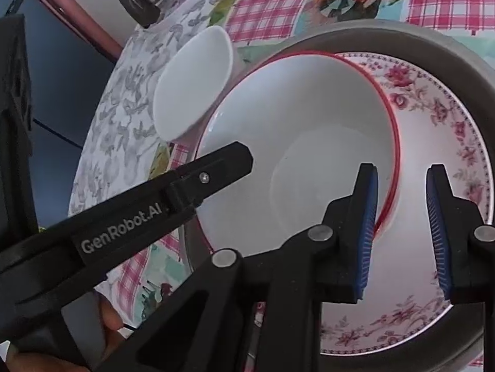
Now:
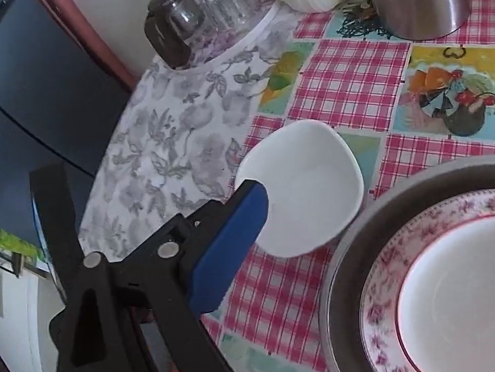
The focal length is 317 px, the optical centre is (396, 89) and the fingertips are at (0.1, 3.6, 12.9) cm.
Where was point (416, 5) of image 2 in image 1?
out of view
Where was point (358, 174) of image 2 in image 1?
[231, 59]
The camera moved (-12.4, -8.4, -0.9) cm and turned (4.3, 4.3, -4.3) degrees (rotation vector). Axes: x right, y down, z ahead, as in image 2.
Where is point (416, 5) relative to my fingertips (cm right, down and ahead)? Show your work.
Same point in image 1: out of view, so can't triangulate
Estimated depth: about 34.7 cm
Right of the camera: about 2.2 cm
Down from the camera: about -9.4 cm
Offset = (right, down, depth) - fingertips = (2.2, -9.4, 34.7) - (0.1, 3.6, 12.9) = (2.1, -13.0, 21.8) cm
Between the fingers? no
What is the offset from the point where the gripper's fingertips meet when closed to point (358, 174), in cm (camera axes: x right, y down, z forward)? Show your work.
Same point in image 1: (231, 59)
Lens distortion: too large to triangulate
Estimated depth: about 23.5 cm
Right of the camera: about -2.9 cm
Down from the camera: about 6.5 cm
Offset = (right, down, depth) - fingertips = (-2.9, 6.5, 23.5) - (0.1, 3.6, 12.9) = (-3.0, 2.9, 10.6) cm
Between the fingers? no
